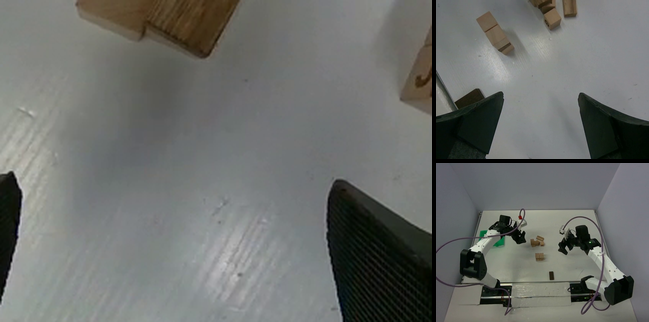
Using depth, how far is the spot at (3, 89) from the spot at (245, 21), in millimeters? Answer: about 117 millimetres
Please compute the straight-line distance between the spot at (39, 125) and the spot at (103, 303). Use millimeters. Answer: about 88 millimetres
please estimate depth for the spot at (74, 101)
Use millimeters. Answer: about 275 millimetres
Camera-to-spot at (5, 273) range, in millimeters? Answer: about 143 millimetres
The spot at (103, 303) is how far from the camera, in millimeters? Answer: about 285 millimetres
How far is the spot at (3, 89) from where the picture was taken, in millimeters? Answer: about 269 millimetres
